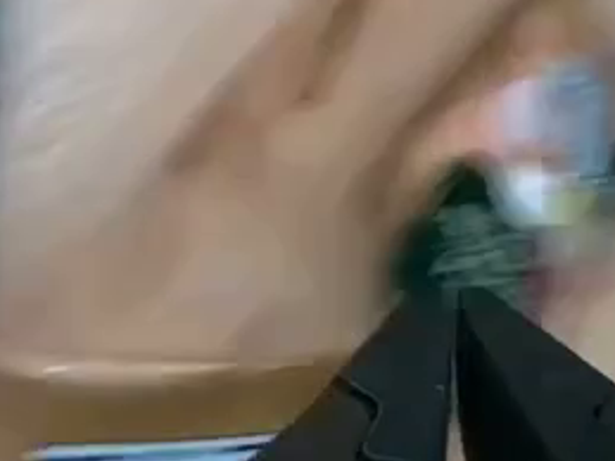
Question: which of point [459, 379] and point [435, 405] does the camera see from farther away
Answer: point [459, 379]

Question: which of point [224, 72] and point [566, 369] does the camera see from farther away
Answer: point [224, 72]

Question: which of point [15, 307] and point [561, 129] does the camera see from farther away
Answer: point [561, 129]

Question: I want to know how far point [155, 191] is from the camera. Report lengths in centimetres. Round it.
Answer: 11

